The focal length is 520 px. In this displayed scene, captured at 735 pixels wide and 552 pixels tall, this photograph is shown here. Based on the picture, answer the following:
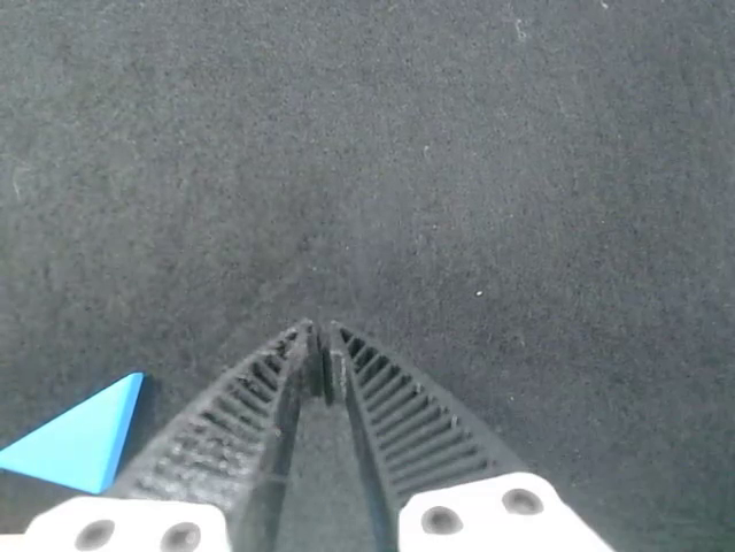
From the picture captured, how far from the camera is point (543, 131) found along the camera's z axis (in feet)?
0.519

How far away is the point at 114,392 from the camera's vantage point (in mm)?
150

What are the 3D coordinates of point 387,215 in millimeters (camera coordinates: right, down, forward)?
(8, -16, 158)

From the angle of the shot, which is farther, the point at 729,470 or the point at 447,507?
the point at 729,470

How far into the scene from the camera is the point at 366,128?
0.161 m

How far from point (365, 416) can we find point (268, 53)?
0.120 metres

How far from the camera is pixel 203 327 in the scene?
6.18 inches

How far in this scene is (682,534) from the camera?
0.146 meters

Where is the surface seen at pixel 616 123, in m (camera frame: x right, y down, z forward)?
(0.077, -0.043, 0.157)

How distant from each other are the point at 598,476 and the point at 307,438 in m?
0.084

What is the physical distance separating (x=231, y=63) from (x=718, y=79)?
14.9 centimetres

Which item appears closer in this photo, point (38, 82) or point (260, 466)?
point (260, 466)

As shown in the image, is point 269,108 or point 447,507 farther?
point 269,108

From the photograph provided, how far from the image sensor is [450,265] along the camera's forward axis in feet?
0.511

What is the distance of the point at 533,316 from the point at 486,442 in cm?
7.3

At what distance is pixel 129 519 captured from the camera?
0.073m

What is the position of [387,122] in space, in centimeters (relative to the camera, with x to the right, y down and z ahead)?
(0.8, -4.5, 16.1)

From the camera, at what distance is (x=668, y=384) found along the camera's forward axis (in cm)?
15.0

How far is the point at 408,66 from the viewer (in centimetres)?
16.2

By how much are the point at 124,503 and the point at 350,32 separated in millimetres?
142

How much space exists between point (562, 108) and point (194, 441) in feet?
0.449
